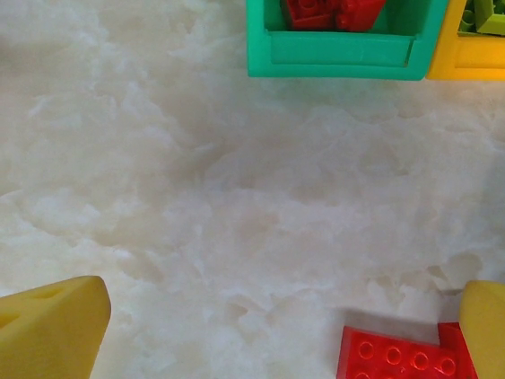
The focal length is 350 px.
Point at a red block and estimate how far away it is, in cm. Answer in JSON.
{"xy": [370, 357], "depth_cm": 19.5}
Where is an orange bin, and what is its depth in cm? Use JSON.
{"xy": [473, 57], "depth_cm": 23.3}
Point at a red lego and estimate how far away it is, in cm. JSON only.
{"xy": [451, 338], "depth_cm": 21.1}
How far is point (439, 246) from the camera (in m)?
0.240
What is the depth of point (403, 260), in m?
0.236
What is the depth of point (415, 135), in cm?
26.1
